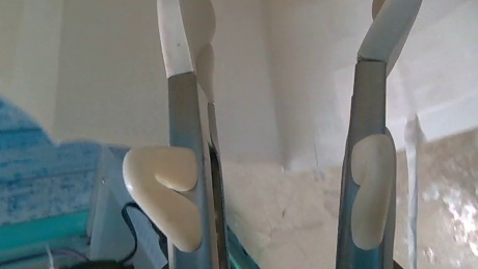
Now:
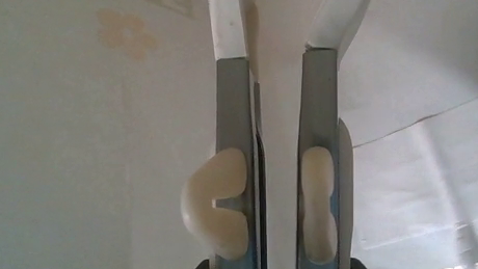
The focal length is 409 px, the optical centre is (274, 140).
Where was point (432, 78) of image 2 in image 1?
[436, 4]
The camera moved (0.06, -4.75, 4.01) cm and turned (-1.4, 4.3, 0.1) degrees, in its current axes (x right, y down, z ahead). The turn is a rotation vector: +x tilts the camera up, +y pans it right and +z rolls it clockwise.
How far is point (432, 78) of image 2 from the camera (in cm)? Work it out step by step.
Match in image 1: (436, 4)
Lens distortion: small
Corrected for the turn = (436, 4) rotated by (1.4, -4.3, -0.1) degrees = (402, -4)
Shift in y = -4 - 78 = -82 px
Pixels from centre = -4 - 140 = -144 px
Depth = (focal length · move down - pixels from centre · move ahead) / shift = (409 · (-4.75) - (-144) · 4.01) / (-82) = (-1942.75 - (-577.44)) / (-82) = -1365.31 / (-82) = 16.7 cm
